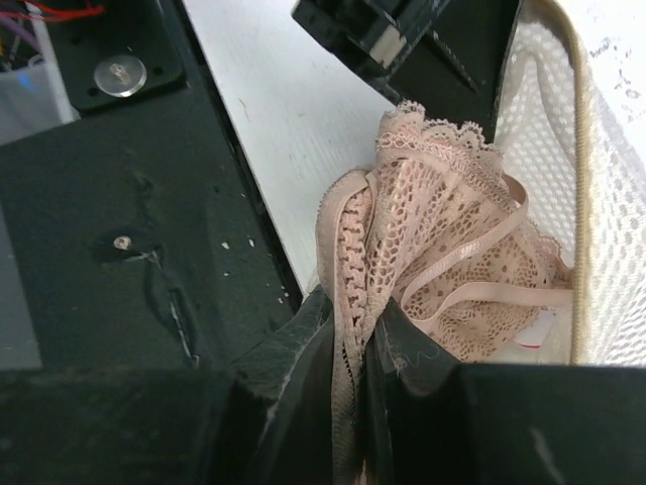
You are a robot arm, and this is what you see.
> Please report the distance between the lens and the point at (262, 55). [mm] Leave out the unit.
294
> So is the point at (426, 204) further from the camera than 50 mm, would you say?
yes
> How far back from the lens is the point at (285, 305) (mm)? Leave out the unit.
248
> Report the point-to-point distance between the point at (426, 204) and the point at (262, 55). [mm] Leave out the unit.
223
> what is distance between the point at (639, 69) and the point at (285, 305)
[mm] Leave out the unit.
292
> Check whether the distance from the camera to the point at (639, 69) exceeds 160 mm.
yes
